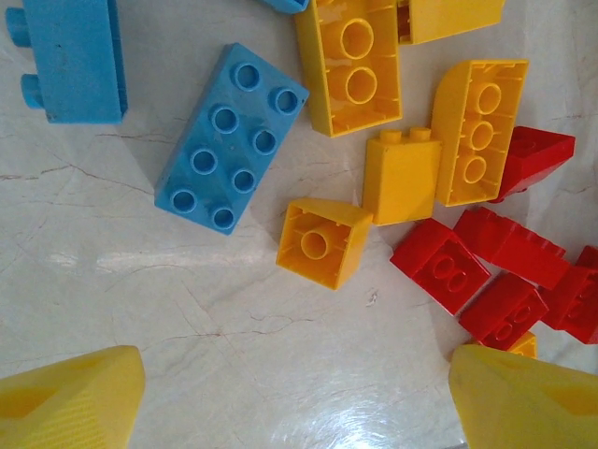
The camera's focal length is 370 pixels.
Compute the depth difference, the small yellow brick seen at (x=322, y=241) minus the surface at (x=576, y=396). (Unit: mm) 97 mm
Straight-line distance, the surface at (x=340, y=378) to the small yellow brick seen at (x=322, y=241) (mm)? 112 mm
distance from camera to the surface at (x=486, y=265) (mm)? 233 mm
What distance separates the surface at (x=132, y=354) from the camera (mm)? 87 mm
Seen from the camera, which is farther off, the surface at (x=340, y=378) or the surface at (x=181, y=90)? The surface at (x=340, y=378)
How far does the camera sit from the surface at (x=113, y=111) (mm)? 105 mm
